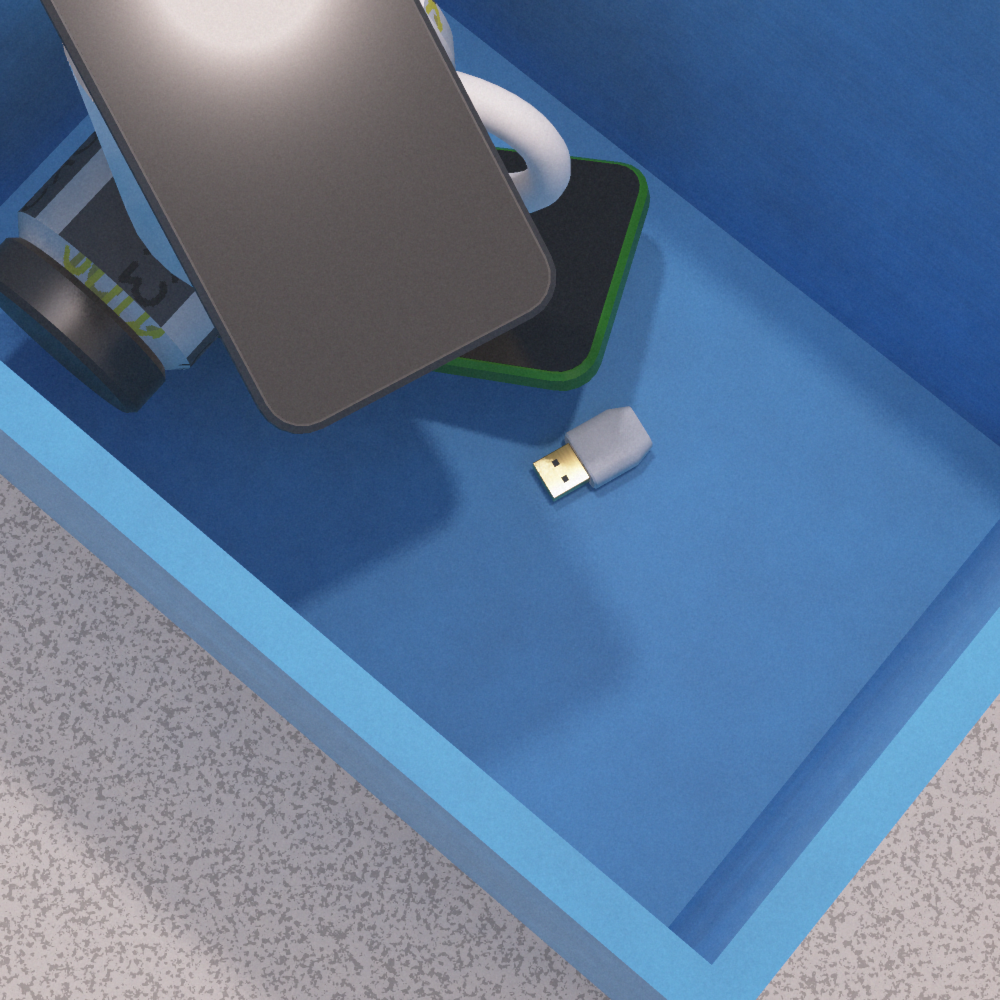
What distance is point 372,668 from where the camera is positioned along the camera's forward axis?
1.938ft

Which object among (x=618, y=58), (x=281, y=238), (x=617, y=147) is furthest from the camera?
(x=617, y=147)

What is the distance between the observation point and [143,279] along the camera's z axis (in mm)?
534

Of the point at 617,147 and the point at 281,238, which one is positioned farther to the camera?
the point at 617,147

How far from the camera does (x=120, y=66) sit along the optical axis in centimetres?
43.3

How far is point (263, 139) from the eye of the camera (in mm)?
439

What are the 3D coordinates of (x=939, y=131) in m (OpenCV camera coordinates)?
(0.099, -0.083, 0.476)

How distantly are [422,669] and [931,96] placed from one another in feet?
0.72

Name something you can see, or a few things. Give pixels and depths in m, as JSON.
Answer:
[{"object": "plug", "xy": [594, 452], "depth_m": 0.594}]

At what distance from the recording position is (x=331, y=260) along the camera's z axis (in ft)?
1.45

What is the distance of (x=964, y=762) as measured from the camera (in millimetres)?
588

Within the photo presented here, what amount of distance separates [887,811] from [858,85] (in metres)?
0.19

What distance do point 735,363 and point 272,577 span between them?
0.481 feet

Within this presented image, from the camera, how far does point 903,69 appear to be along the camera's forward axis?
0.47 metres

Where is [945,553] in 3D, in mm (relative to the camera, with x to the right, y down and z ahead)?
(126, 15, 598)

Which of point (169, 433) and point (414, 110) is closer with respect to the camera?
point (414, 110)

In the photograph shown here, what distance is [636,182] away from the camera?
0.58 meters

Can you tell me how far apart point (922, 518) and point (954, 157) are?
0.15 metres
